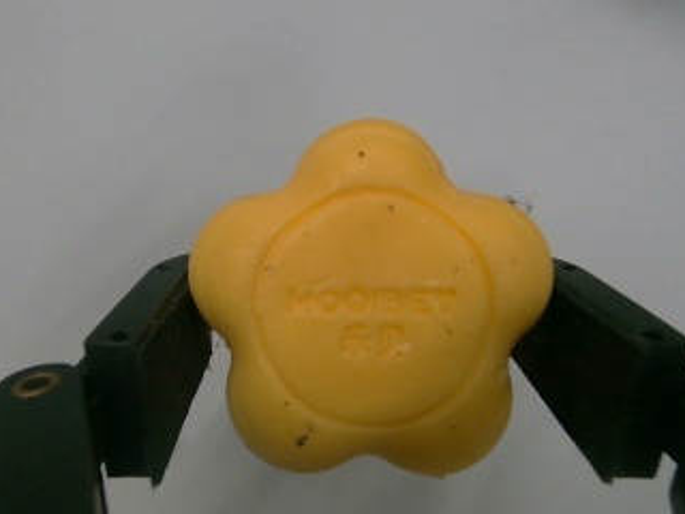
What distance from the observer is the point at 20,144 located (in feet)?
0.583

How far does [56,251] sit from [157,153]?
5.2cm

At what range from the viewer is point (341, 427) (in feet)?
0.231

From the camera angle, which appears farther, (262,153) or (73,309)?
(262,153)

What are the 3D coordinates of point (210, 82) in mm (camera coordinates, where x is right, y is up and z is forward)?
(-54, 72, 187)

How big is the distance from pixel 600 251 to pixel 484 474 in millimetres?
84

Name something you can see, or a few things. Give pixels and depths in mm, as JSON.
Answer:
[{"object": "yellow flower-shaped soap", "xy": [371, 292], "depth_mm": 69}]

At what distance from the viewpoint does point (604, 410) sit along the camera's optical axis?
7.6 cm

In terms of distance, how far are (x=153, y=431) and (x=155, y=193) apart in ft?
0.399

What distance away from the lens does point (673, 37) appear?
19.5 cm

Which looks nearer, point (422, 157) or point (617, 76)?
point (422, 157)

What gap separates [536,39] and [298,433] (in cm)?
19.0

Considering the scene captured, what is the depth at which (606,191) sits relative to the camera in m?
0.172

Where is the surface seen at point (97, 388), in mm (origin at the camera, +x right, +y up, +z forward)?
(-36, -19, 65)

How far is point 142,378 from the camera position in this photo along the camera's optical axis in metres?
0.065

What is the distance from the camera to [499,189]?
172 millimetres

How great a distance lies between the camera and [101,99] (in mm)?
185

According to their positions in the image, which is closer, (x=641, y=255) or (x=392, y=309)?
(x=392, y=309)
